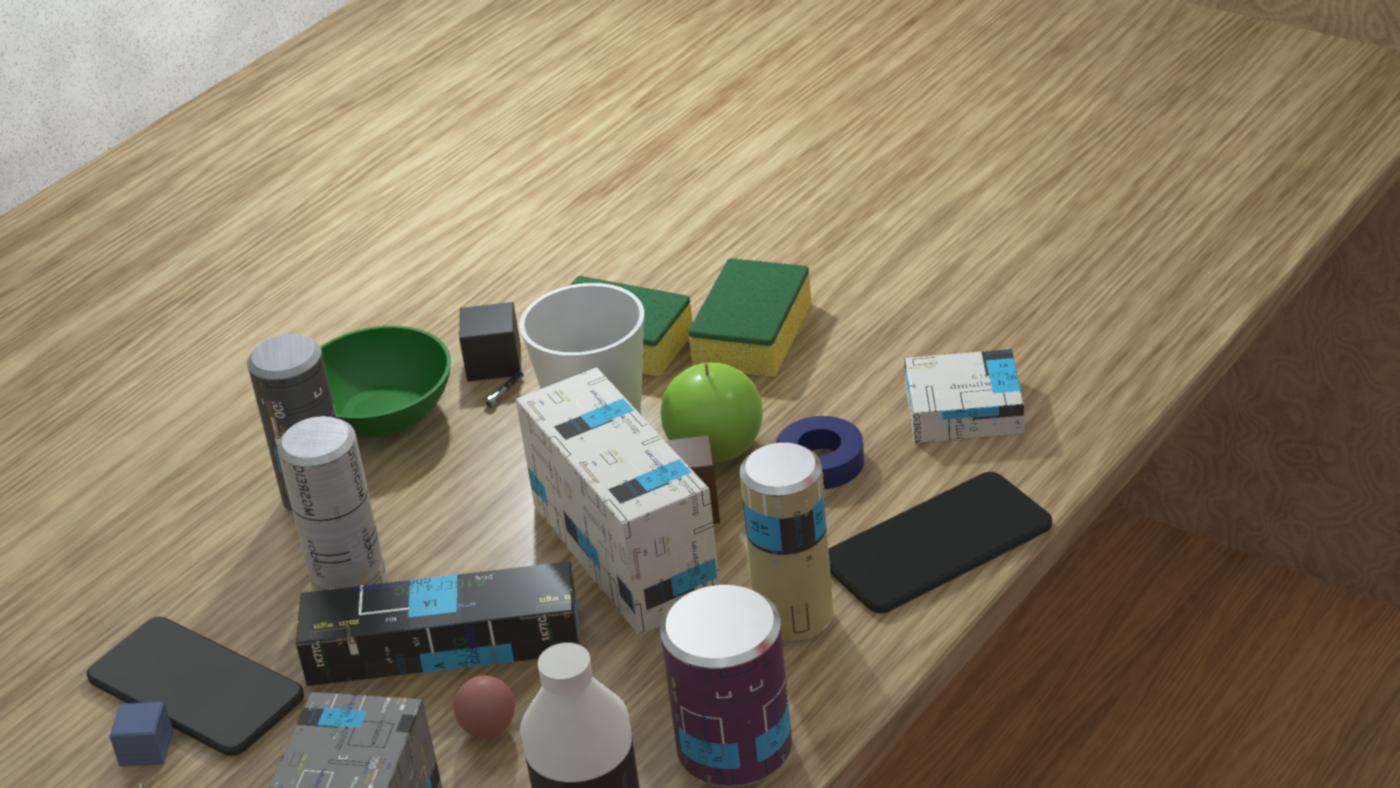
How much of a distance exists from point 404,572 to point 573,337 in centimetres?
23.1

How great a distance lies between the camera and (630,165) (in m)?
2.10

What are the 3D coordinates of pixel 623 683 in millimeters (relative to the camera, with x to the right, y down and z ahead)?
(-51, 192, 1563)

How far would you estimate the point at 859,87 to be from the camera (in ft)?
7.12

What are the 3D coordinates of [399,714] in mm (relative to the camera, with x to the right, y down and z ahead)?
(-184, 197, 1445)

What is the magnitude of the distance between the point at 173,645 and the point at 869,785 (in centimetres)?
93.1

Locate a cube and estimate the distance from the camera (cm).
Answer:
(490, 341), 183.3 cm

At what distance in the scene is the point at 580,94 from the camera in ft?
7.25

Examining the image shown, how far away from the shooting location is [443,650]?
1.58 meters

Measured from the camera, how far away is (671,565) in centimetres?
158.0

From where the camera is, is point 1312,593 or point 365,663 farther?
point 1312,593

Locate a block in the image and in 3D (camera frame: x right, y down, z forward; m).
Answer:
[141,734], at (-0.361, 0.220, 1.524)

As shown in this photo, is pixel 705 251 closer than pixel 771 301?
No

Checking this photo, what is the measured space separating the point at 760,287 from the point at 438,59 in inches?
22.88

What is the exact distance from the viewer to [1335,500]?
8.079 ft

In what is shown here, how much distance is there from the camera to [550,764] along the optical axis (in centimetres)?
135.6

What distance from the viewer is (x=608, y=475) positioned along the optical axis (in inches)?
62.28

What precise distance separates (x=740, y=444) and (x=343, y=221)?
1.727 ft

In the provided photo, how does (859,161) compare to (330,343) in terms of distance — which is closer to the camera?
(330,343)
